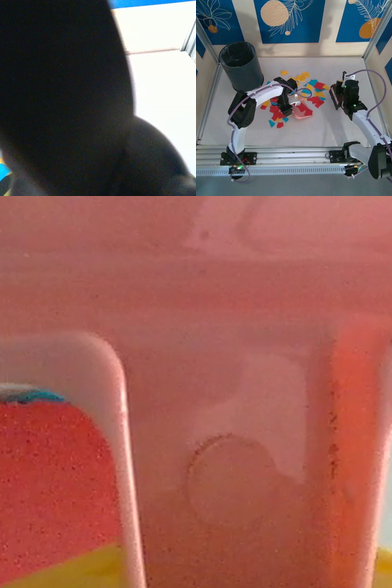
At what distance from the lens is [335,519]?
63 millimetres

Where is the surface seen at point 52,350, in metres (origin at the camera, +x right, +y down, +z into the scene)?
(-0.013, -0.004, 0.055)

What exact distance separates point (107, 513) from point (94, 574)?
5.8 centimetres

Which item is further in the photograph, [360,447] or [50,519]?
[50,519]

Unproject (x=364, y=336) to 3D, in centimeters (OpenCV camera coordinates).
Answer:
(1.6, -0.5, 5.9)

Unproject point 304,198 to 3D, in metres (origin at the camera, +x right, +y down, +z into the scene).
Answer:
(0.016, -0.029, 0.089)

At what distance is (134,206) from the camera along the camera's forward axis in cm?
8.7

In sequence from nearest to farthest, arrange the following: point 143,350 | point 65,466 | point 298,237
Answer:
1. point 143,350
2. point 298,237
3. point 65,466

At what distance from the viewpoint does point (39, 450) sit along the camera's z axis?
0.13 meters

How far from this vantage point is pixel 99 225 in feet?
0.28

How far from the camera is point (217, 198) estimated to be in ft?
0.29

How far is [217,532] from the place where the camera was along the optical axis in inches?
2.48

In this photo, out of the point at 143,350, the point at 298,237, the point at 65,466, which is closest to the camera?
the point at 143,350

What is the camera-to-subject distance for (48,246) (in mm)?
85

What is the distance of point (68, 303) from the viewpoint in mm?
68

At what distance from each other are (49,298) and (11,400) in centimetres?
5.5

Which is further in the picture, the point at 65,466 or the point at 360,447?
the point at 65,466

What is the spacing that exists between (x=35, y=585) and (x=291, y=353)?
0.149 feet

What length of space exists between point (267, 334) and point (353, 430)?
1.3cm

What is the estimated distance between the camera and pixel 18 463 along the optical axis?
128mm

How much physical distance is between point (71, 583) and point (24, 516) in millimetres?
59

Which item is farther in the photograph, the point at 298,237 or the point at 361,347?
the point at 298,237

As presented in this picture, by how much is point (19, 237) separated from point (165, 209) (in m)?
0.02
